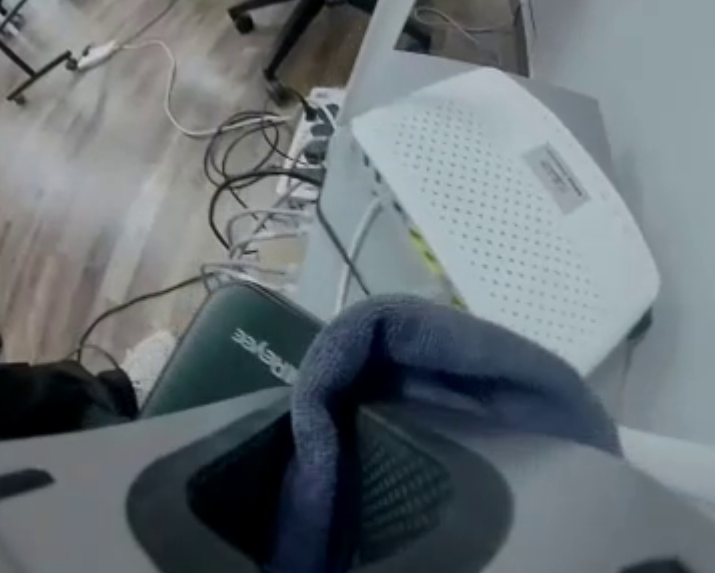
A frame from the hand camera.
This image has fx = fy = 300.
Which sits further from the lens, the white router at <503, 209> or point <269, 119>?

point <269, 119>

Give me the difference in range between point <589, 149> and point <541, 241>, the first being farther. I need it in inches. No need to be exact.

2 in

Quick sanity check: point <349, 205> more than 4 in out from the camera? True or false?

true

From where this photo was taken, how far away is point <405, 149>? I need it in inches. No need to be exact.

6 in

